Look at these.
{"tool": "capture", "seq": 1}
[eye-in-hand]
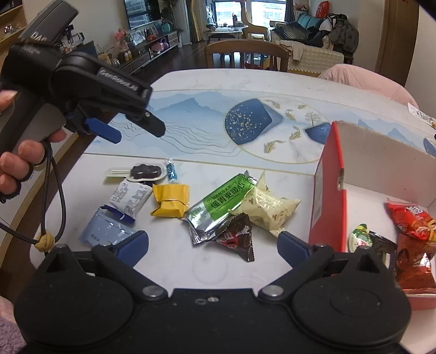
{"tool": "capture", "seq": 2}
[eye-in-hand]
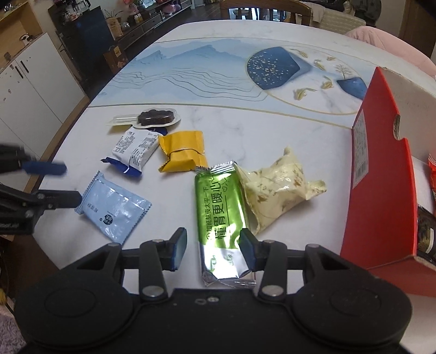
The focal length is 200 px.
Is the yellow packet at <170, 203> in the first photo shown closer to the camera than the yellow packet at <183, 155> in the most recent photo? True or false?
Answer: False
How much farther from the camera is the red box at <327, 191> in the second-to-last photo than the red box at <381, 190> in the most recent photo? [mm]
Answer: 94mm
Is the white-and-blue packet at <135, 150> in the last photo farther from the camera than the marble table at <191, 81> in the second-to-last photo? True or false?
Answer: False
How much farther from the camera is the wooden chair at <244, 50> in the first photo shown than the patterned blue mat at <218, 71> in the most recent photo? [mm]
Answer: 558mm
